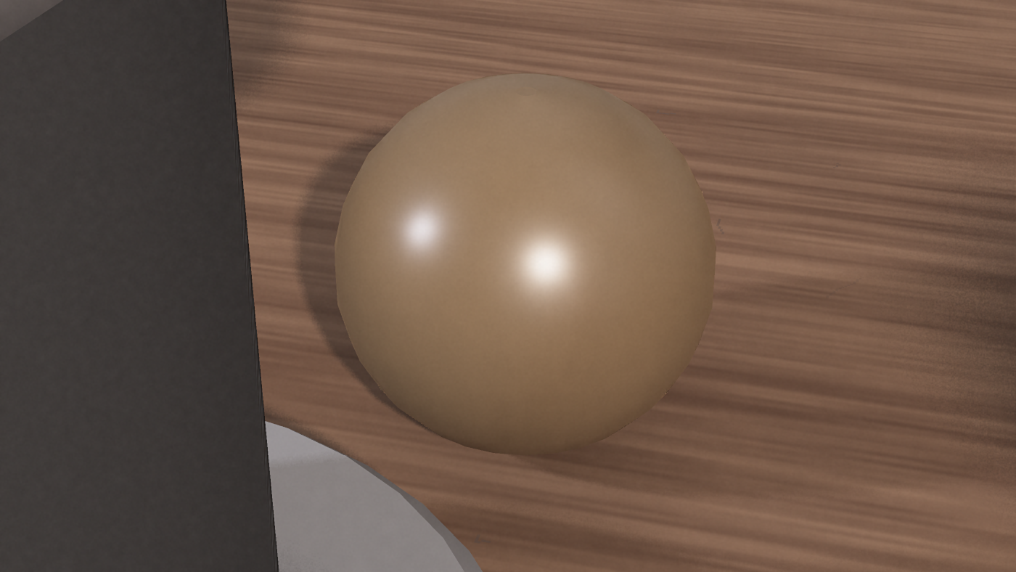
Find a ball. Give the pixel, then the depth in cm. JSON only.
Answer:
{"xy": [525, 263], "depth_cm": 26.8}

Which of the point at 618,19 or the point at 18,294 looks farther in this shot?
the point at 618,19

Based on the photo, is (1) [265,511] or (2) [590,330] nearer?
(1) [265,511]

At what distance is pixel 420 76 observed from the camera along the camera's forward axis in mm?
446

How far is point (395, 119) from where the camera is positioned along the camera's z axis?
425 millimetres

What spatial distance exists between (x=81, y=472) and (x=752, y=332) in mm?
209

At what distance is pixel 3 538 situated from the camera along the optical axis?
0.150 meters

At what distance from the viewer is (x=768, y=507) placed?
0.297 metres

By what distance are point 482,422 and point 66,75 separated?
15.3cm

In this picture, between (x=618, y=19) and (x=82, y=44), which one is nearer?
(x=82, y=44)

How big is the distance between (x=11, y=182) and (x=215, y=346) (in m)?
0.036

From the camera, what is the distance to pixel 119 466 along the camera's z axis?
0.157 m

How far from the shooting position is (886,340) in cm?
34.1

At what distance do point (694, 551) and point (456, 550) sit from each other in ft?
0.211

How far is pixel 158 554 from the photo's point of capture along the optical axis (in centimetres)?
16.5

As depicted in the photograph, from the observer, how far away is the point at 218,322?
6.58 inches

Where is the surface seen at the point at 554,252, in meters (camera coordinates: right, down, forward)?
(0.007, -0.005, 0.268)

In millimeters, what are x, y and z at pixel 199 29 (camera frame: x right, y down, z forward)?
(-28, -23, 153)
